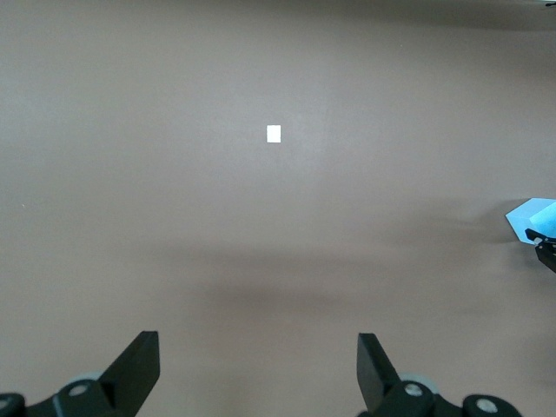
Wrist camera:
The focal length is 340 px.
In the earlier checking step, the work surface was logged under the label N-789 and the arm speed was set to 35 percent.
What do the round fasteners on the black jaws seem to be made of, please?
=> Shiny metal
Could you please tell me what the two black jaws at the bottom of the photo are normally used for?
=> They are used for grasping and holding objects.
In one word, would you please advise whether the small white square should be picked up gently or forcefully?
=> Gently
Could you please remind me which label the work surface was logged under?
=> N-789
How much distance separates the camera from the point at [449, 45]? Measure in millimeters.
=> Somewhere near 591 mm.
